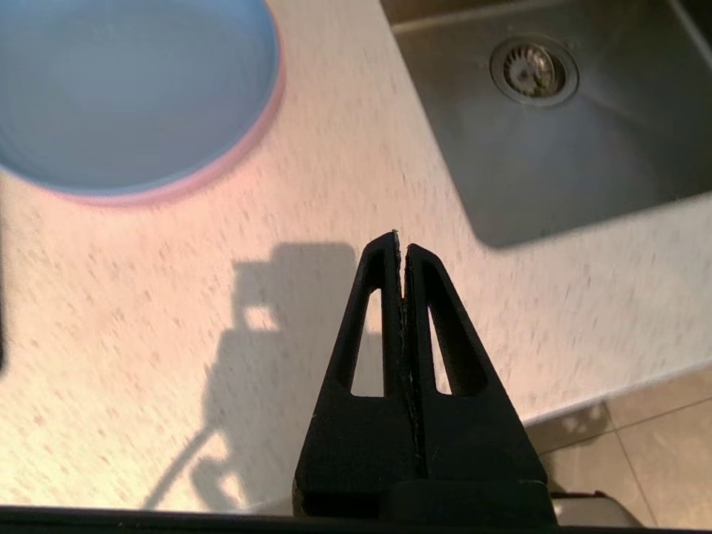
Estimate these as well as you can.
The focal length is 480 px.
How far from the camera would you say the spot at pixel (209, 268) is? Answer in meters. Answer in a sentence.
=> The camera is separated from the spot at pixel (209, 268) by 0.275m.
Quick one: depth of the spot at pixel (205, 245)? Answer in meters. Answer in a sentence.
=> In camera coordinates, the spot at pixel (205, 245) has a depth of 0.279m.
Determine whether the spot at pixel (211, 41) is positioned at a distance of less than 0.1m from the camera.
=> nope
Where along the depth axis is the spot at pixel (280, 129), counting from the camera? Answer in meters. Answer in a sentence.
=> From the viewpoint of this photo, the spot at pixel (280, 129) is 0.308m away.
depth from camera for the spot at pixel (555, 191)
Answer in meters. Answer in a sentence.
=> The spot at pixel (555, 191) has a depth from the camera of 0.557m.
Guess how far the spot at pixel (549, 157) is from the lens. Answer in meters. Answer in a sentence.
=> Relative to the camera, the spot at pixel (549, 157) sits at a depth of 0.572m.
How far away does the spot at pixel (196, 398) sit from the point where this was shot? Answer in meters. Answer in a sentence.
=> The spot at pixel (196, 398) lies at roughly 0.252m from the camera.
